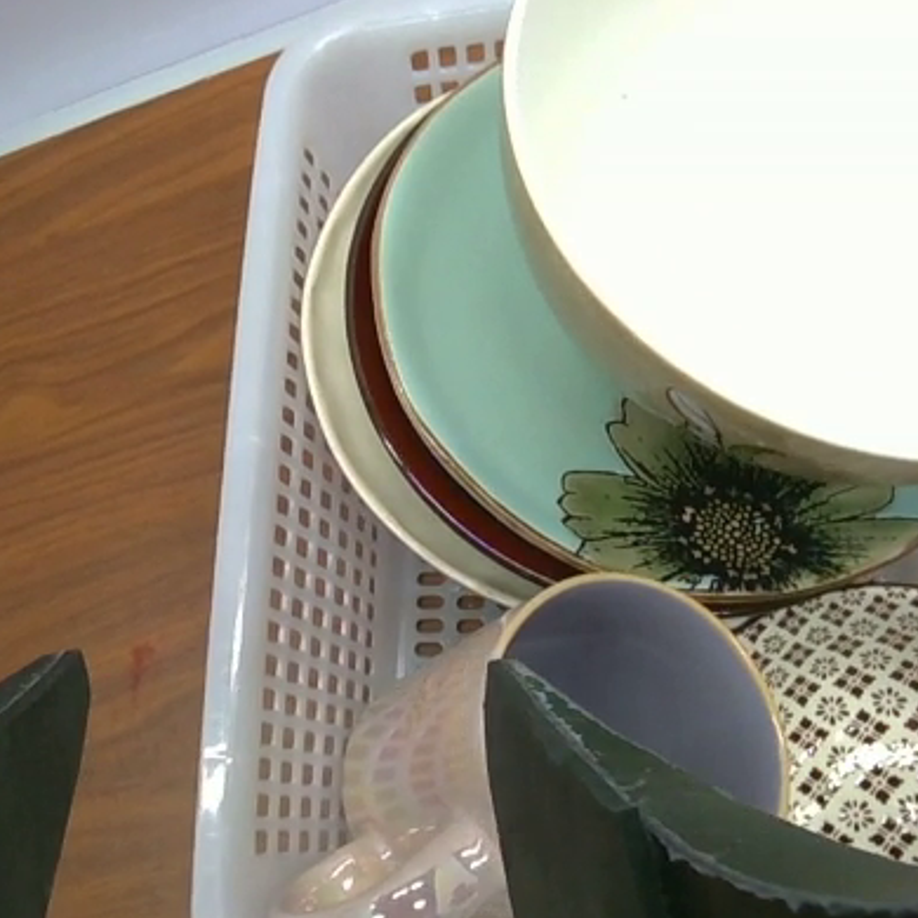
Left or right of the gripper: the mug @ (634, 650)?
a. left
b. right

b

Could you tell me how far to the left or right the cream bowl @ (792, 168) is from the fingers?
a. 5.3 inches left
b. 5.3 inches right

b

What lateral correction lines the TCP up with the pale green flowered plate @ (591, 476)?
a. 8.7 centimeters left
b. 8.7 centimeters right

b

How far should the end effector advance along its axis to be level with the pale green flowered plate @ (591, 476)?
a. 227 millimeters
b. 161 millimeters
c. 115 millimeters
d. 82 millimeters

c

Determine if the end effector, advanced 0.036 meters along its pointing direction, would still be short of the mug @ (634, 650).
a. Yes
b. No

a

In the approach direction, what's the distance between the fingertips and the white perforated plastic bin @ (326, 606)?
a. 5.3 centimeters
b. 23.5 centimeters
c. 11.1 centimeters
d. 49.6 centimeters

c

